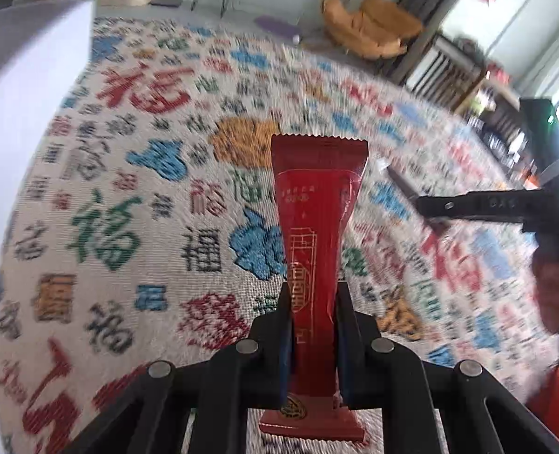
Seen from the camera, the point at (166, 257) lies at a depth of one hundred ninety-nine millimetres.
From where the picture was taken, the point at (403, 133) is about four hundred sixty-eight millimetres away.
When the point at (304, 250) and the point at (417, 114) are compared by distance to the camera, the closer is the point at (304, 250).
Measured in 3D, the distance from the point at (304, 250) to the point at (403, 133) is four hundred sixty-seven millimetres.
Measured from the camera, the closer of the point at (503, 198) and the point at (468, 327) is the point at (503, 198).
